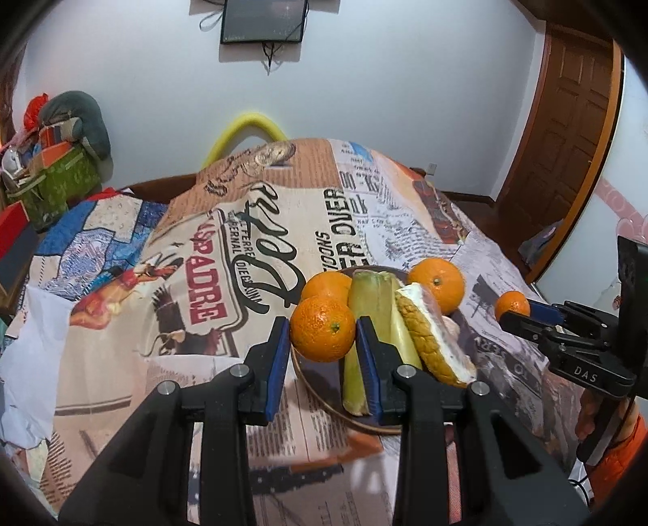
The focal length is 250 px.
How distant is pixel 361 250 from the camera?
0.369 meters

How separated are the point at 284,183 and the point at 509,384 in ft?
1.566

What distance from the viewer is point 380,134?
1.387 metres

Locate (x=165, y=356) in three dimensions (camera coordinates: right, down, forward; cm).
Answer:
(-14.8, 8.8, 18.4)

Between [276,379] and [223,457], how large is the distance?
0.039 meters

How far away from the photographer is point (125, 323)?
20.3 cm

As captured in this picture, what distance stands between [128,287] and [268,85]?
1.241 metres

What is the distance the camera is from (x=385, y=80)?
113.3 centimetres

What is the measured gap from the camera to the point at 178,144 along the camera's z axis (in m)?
1.103

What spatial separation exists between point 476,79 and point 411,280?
186.2 cm

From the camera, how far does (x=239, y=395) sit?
0.068 meters

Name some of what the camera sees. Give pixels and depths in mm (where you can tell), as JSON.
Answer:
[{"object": "pomelo wedge", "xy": [429, 336], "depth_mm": 183}, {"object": "dark plate", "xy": [324, 399], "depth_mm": 174}, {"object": "wooden door", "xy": [567, 162]}, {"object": "orange", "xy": [323, 334], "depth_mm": 106}]

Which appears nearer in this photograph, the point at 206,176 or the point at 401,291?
the point at 401,291

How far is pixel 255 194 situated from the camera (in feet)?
1.282

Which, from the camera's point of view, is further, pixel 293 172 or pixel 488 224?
pixel 488 224

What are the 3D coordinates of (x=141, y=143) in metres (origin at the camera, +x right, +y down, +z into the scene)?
(-1.039, -0.666, 1.003)

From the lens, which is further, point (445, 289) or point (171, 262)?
point (171, 262)

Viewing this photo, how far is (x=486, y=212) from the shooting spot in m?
1.881
